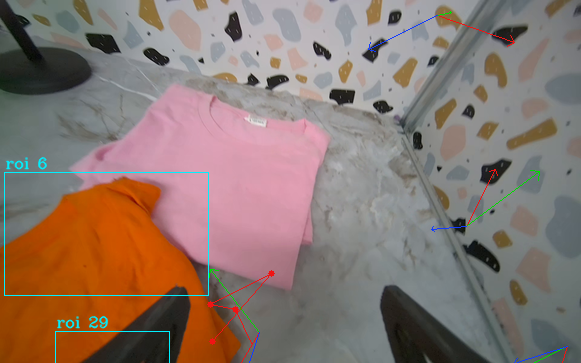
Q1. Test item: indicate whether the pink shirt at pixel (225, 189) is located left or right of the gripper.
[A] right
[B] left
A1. [B]

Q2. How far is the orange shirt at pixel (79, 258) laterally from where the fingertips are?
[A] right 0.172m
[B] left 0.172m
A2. [B]

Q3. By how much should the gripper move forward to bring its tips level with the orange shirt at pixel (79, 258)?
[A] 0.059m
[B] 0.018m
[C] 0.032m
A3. [A]

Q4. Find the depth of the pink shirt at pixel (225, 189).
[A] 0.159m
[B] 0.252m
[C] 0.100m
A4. [B]

